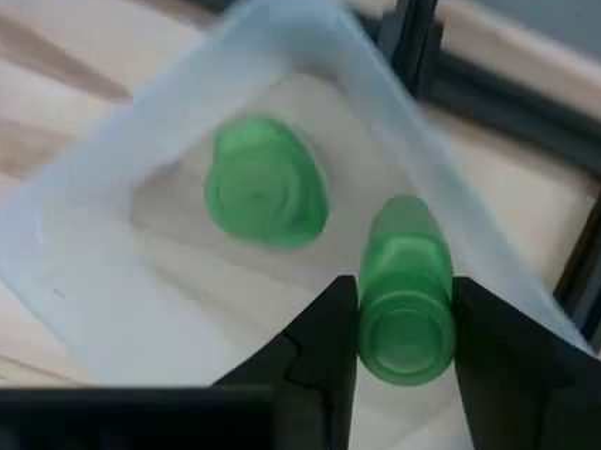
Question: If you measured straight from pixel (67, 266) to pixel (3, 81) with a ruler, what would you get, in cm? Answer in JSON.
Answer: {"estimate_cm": 8.0}

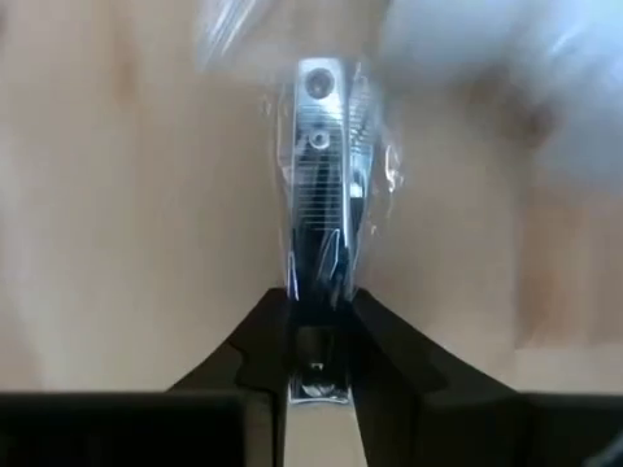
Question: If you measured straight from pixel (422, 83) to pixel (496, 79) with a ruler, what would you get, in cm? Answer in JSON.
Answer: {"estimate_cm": 1.4}

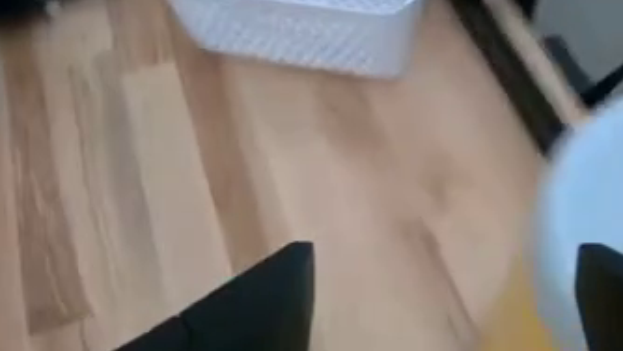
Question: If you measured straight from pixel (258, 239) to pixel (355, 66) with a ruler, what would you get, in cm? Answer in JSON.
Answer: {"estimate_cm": 14.6}

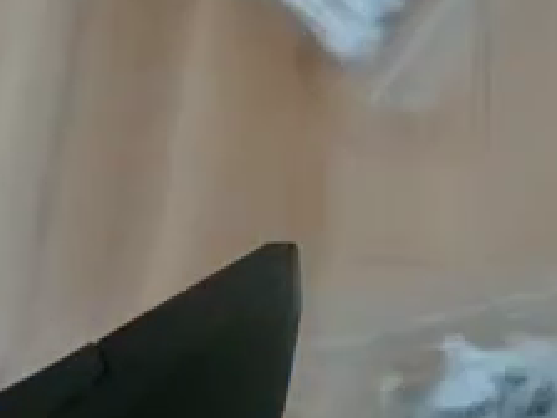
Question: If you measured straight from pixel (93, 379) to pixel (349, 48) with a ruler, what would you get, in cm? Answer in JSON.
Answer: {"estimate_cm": 17.8}

